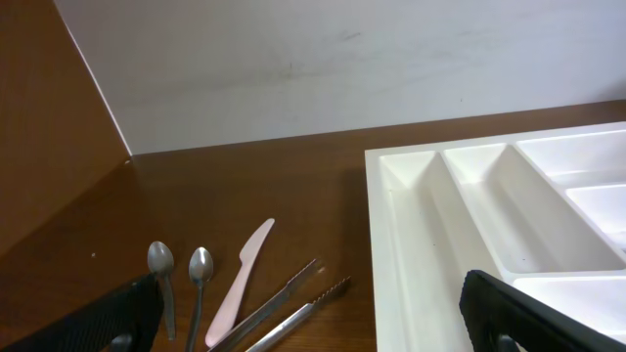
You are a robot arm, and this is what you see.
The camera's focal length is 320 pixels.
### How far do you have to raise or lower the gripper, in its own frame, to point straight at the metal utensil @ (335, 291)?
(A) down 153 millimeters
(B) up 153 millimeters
A

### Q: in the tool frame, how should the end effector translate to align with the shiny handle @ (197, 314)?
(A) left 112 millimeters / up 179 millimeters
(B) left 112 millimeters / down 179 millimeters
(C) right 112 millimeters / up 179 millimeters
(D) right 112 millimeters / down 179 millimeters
B

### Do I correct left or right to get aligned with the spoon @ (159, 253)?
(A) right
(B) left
B

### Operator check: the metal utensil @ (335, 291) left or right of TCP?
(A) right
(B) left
A

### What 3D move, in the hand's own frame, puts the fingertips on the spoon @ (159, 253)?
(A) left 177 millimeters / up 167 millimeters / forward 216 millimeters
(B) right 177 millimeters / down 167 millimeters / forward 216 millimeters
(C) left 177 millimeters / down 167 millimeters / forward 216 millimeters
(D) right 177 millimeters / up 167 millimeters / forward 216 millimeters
C

